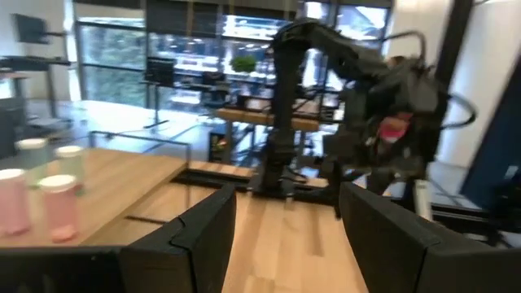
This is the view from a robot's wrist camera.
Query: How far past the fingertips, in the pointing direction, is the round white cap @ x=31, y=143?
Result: about 0.217 metres
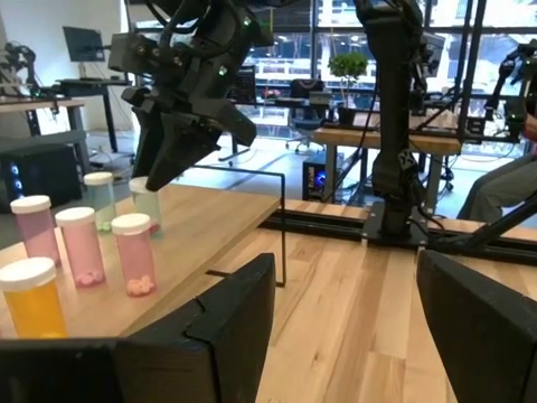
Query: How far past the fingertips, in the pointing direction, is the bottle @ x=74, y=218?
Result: about 0.161 metres
